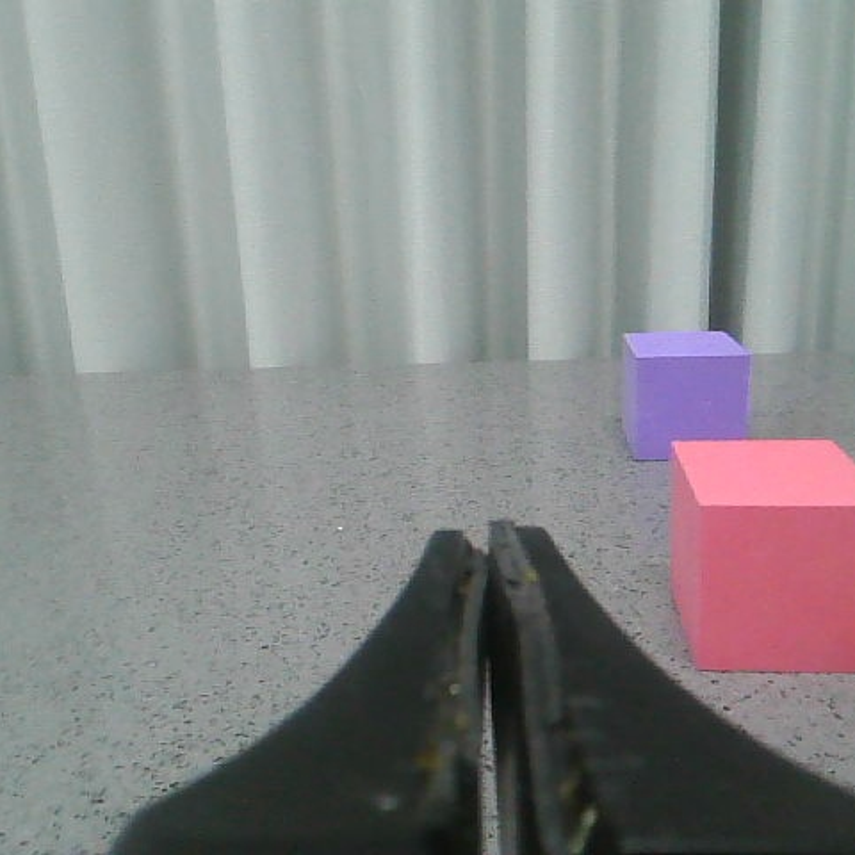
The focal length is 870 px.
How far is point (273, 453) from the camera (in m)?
0.519
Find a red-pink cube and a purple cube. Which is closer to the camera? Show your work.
Red-pink cube: pixel (781, 526), depth ≈ 27.8 cm
Purple cube: pixel (683, 378), depth ≈ 47.3 cm
Depths: 27.8 < 47.3
Closer to the camera: red-pink cube
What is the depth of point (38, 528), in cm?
42.9
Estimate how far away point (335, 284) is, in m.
0.731
